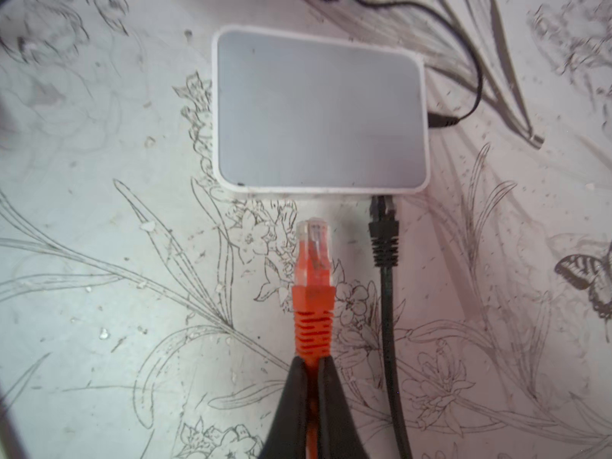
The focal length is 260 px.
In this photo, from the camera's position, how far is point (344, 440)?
0.061 m

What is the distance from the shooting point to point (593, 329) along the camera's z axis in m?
0.176

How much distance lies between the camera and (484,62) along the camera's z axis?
168 millimetres

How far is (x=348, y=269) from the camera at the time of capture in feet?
0.459

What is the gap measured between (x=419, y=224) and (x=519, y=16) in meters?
0.163

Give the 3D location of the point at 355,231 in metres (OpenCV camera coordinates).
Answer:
(0.027, 0.001, 0.142)

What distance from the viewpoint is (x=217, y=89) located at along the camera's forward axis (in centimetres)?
10.9

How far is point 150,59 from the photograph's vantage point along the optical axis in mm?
124

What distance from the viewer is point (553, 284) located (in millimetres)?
171

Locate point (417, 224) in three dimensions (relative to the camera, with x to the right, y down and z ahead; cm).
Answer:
(6.6, -0.3, 15.1)

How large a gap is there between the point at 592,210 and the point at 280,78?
0.764ft

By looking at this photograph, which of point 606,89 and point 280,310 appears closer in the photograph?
point 280,310

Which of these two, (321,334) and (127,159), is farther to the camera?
(127,159)

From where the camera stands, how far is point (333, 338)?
0.136 meters

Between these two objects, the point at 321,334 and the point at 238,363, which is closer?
the point at 321,334

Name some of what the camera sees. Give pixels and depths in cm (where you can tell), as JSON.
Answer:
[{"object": "orange plug", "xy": [313, 258]}, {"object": "switch", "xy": [319, 107], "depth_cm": 11.9}]

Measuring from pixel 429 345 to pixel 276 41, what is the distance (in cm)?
16.8
